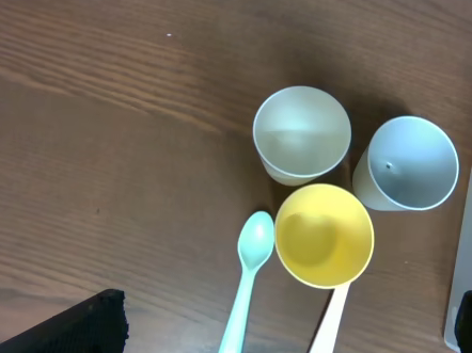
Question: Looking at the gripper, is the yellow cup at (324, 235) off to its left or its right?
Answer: right

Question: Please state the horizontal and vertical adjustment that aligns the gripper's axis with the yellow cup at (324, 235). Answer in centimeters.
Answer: right 3.7 centimeters, then down 11.8 centimeters

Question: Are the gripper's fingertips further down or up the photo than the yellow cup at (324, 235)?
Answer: down

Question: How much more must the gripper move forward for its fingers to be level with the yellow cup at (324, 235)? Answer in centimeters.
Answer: about 21.1 centimeters

